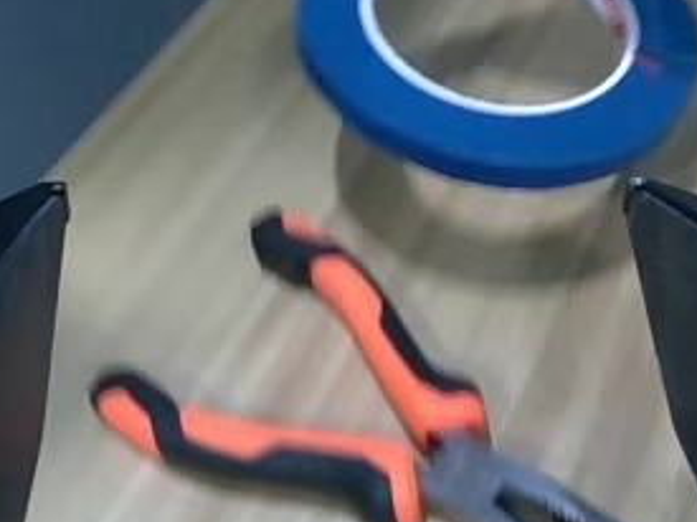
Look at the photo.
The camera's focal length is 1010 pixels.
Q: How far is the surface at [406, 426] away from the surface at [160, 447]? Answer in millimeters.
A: 70
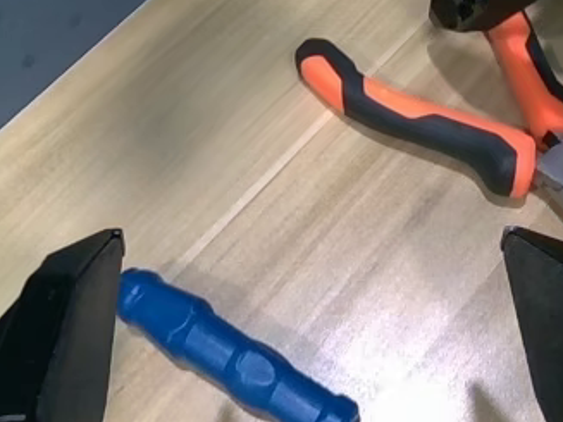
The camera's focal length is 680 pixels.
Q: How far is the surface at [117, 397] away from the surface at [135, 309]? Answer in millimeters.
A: 31
